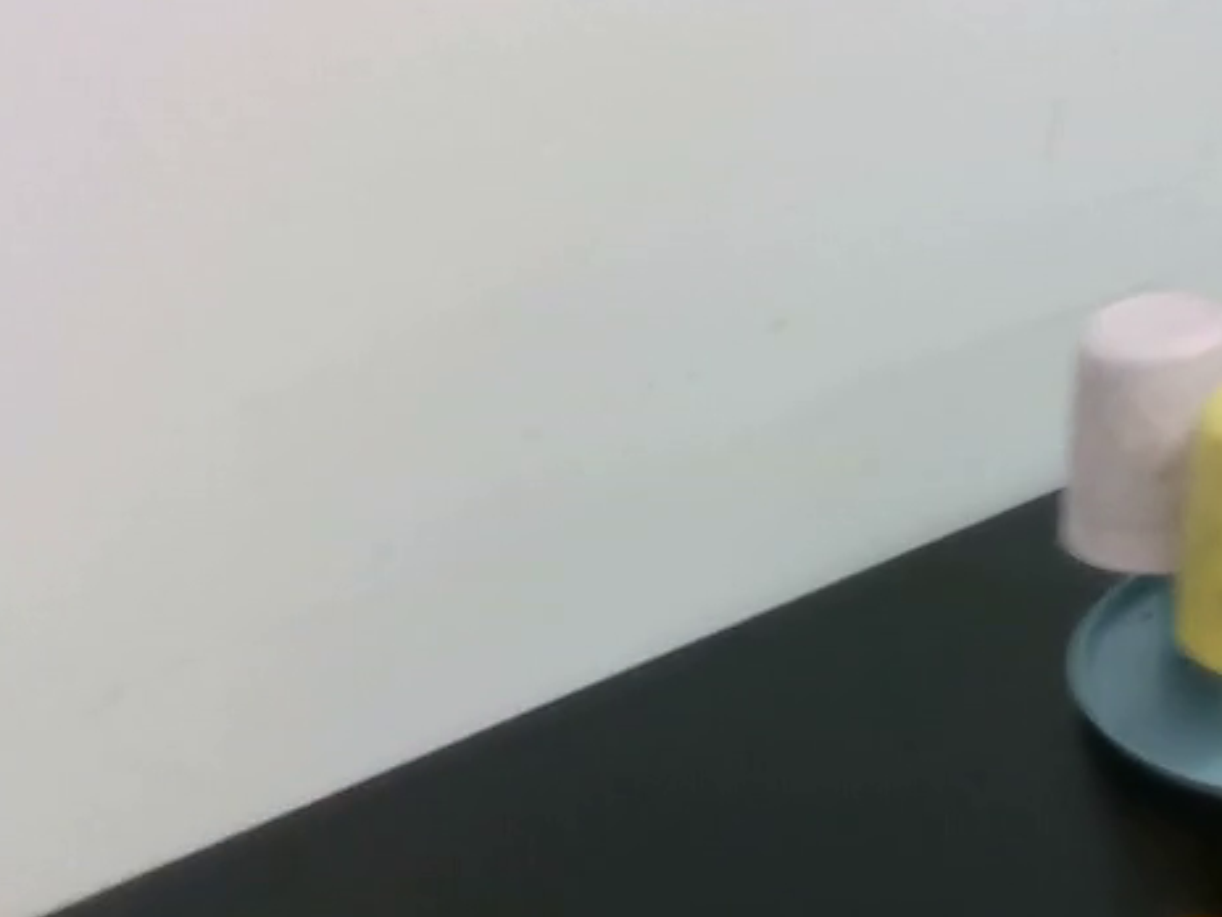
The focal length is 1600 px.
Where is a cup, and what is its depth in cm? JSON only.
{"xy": [1160, 351], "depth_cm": 56.8}
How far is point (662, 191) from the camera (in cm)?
63.8
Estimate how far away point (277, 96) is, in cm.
56.3
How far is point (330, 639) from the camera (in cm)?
64.9
